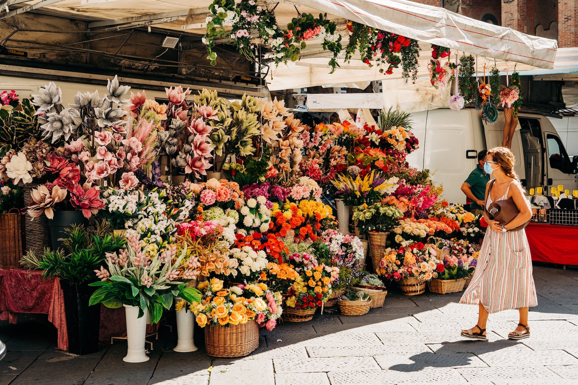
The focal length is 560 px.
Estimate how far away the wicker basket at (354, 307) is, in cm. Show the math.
Edges: (337, 303), (371, 303)
Real size ≈ 35.5 cm
Size in pixels = 371 - 337 = 34 px
Distance from the camera = focal length · real size / size in pixels = 560 · 35.5 / 34 = 584.7 cm
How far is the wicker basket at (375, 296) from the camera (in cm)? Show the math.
Edges: (353, 287), (387, 291)
Real size ≈ 37.5 cm
Size in pixels = √((387 - 353)² + (291 - 287)²) = 34 px
Distance from the camera = focal length · real size / size in pixels = 560 · 37.5 / 34 = 617.6 cm
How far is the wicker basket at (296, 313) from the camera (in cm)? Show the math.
Edges: (282, 313), (313, 315)
Real size ≈ 31.5 cm
Size in pixels = √((313 - 282)² + (315 - 313)²) = 31 px
Distance from the camera = focal length · real size / size in pixels = 560 · 31.5 / 31 = 569.0 cm
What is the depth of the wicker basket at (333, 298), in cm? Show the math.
Edges: (344, 287), (329, 307)
Real size ≈ 26.2 cm
Size in pixels = √((344 - 329)² + (307 - 287)²) = 25 px
Distance from the camera = focal length · real size / size in pixels = 560 · 26.2 / 25 = 586.9 cm
